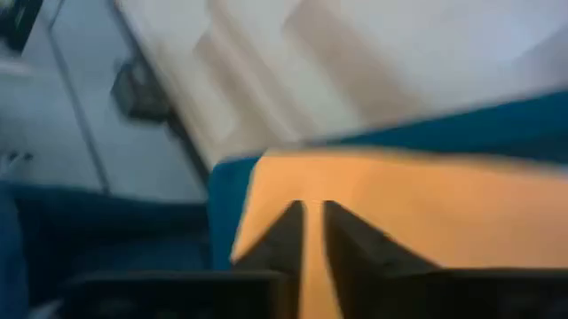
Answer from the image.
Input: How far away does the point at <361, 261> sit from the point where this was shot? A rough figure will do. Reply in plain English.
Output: Maybe 7cm.
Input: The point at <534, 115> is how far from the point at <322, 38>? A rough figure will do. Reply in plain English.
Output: Close to 15cm.
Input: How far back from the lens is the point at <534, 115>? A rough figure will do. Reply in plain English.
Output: The camera is 16cm from the point at <534, 115>.
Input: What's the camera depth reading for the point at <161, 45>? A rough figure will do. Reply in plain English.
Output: Somewhere near 35cm.
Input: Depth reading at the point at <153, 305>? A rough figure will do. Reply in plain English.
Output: Somewhere near 4cm.
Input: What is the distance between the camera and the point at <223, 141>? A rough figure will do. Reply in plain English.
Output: About 29cm from the camera.
